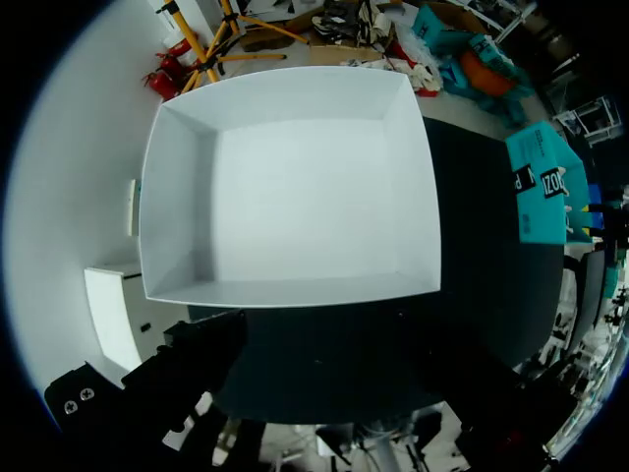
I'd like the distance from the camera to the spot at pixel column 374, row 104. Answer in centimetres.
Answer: 28.9 centimetres
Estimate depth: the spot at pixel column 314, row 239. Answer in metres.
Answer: 0.343 metres
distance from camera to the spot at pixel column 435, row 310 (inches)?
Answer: 13.7 inches
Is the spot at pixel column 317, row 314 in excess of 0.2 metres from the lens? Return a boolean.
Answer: true
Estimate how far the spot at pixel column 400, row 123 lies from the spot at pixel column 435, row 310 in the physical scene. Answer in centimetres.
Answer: 34.3 centimetres
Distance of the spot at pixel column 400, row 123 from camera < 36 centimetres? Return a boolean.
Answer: true
